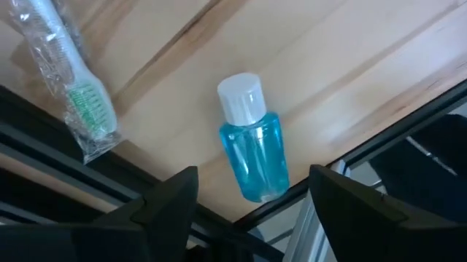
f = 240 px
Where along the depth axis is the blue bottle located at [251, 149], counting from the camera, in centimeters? I'd estimate 13.5 centimeters.
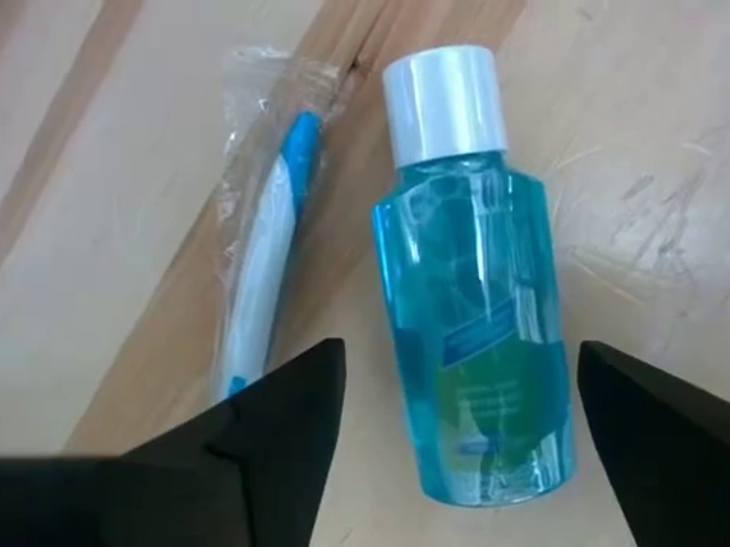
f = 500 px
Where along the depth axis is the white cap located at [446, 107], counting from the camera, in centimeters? I'd estimate 8.9 centimeters.
